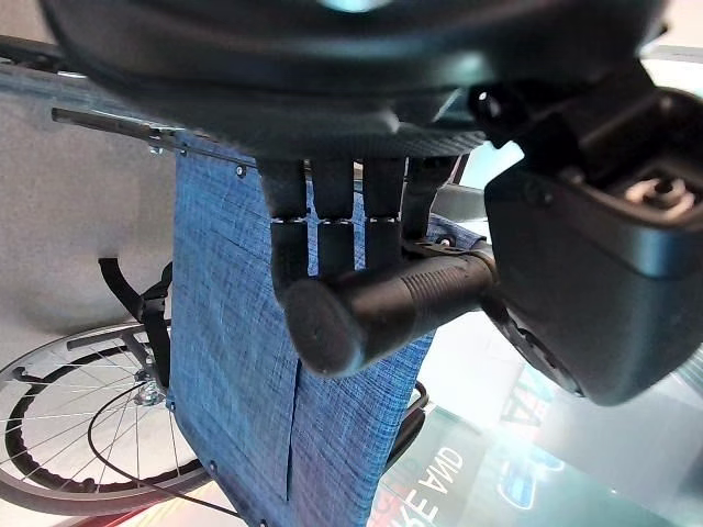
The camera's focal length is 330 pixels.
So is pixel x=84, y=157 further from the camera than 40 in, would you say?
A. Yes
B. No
B

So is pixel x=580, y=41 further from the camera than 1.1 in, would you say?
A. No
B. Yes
B

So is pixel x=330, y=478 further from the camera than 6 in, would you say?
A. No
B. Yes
B

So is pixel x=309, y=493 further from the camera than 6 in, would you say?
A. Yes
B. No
A

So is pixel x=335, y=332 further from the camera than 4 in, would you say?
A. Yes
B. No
B

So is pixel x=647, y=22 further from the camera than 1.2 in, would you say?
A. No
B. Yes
B

